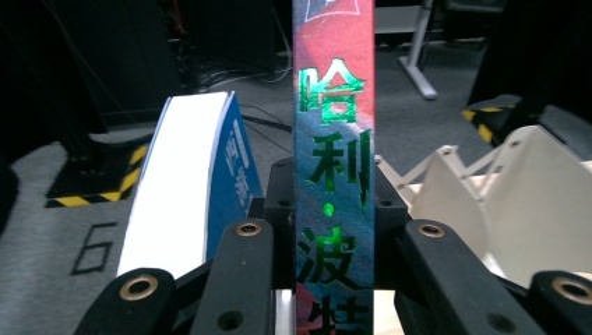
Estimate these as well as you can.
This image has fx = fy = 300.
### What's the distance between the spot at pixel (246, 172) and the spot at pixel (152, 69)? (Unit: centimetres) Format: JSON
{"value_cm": 137.4}

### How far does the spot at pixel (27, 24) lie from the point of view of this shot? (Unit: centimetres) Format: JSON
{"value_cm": 97.9}

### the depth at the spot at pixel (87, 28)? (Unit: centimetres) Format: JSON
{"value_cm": 119.8}

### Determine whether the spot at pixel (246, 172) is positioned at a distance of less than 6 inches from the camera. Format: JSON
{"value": false}

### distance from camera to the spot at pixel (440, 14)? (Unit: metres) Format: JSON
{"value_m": 2.086}

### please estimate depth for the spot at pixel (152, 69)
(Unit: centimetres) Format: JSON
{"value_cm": 139.1}

